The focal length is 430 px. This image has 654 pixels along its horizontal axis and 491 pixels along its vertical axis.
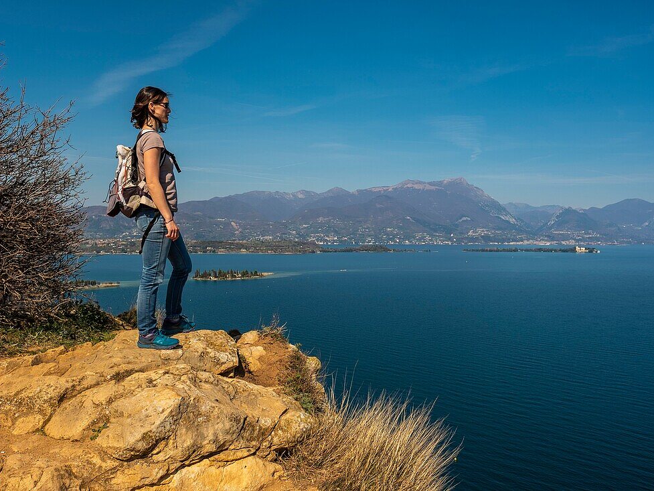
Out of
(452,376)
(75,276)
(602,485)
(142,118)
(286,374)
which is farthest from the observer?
(452,376)

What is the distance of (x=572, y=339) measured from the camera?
43.1 m

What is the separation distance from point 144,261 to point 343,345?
117 feet

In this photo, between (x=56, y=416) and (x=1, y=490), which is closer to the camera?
(x=1, y=490)

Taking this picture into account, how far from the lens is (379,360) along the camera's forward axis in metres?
34.6

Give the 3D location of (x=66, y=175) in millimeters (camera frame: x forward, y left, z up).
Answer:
(7724, 4683, 1250)

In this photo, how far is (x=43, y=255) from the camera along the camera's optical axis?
734 cm

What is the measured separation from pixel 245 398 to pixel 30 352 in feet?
9.90

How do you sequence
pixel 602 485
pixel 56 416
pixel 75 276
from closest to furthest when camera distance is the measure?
pixel 56 416 → pixel 75 276 → pixel 602 485

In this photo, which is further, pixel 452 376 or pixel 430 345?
pixel 430 345

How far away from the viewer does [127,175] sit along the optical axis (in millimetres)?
4943

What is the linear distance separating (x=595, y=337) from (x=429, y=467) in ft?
149

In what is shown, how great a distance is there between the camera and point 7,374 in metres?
4.70

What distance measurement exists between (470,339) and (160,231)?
137 ft

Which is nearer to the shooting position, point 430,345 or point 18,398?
point 18,398

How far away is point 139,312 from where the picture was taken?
16.7ft

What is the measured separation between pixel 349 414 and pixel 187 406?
10.5 ft

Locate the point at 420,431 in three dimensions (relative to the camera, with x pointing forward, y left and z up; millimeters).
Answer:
(7057, -1515, -3017)

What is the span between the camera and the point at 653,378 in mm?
32322

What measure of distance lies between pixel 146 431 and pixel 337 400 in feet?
52.6

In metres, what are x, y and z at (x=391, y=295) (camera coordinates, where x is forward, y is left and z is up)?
(72.94, -10.86, -8.32)

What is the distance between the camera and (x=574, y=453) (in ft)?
70.4

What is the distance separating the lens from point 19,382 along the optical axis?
4386 mm
